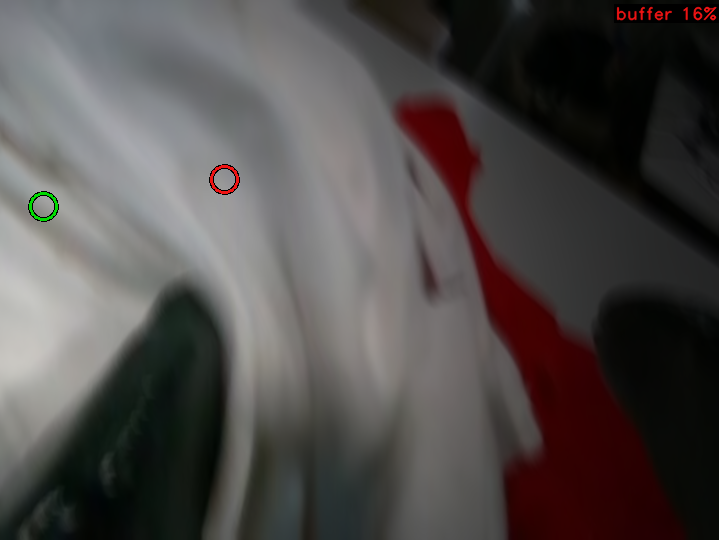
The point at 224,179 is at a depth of 10 centimetres.
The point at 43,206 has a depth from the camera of 10 centimetres.
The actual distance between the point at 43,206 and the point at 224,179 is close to 3 centimetres.
